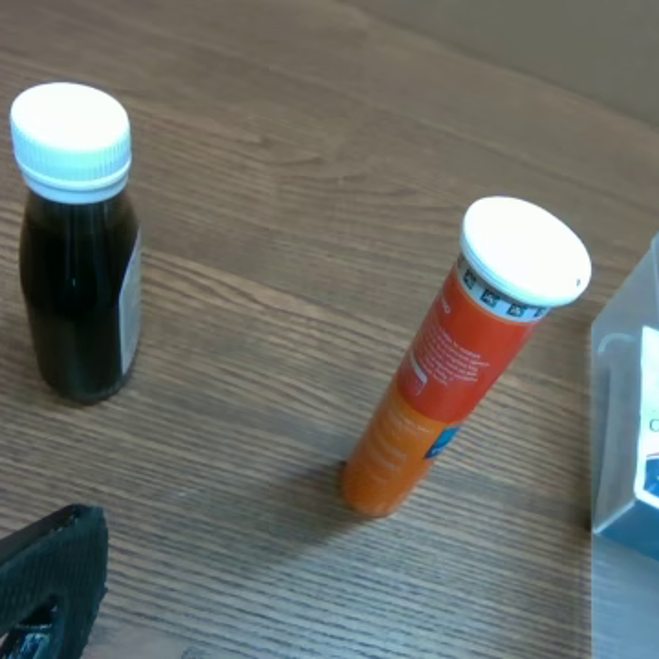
Could the gripper sweep through the whole right half of the photo and hit the bottle at [70, 121]?
Options: no | yes
=> no
Turn this photo upside down. Is the gripper then to the right or left of the bottle at [70, 121]?
Options: left | right
=> left
